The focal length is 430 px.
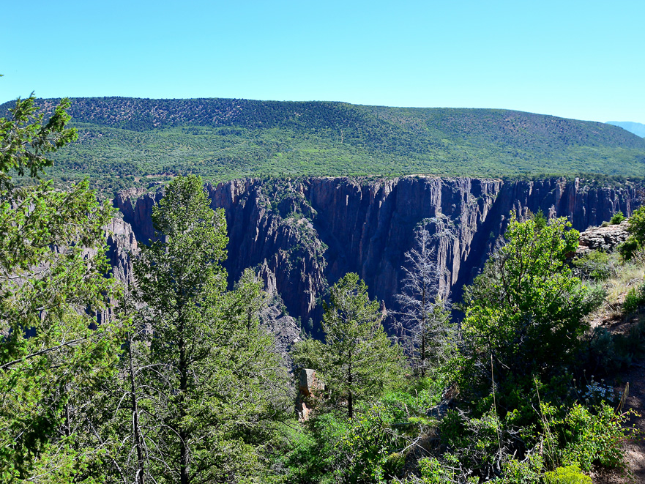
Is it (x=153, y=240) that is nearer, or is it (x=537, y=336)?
(x=537, y=336)

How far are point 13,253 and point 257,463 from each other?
28.0 ft

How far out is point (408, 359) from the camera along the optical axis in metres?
29.7

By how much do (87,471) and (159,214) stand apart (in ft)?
22.7

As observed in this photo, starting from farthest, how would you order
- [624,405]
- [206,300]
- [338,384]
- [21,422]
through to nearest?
[338,384] → [206,300] → [624,405] → [21,422]

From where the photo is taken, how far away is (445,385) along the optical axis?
26.9 feet

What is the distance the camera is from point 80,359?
477cm

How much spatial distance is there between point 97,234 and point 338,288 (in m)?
14.8

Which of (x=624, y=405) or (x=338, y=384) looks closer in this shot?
(x=624, y=405)

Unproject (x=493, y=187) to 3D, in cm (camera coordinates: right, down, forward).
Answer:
(3000, -970, 8196)

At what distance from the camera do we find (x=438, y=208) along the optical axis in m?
81.9

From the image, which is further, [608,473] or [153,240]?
[153,240]

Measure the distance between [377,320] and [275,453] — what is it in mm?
7564

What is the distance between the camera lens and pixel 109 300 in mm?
5826

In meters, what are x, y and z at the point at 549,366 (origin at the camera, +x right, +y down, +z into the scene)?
(3.36, 1.88, 6.89)

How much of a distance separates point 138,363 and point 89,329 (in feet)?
12.0

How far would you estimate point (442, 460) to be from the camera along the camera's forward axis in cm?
624

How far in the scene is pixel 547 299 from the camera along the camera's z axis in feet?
22.9

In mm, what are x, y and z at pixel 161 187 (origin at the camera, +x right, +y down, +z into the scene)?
(-26436, -8769, 68262)

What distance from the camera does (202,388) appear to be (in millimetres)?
9266

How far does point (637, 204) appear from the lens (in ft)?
234

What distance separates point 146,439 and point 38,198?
4.11m

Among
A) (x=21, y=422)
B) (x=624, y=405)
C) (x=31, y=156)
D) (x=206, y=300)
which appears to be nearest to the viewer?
(x=21, y=422)
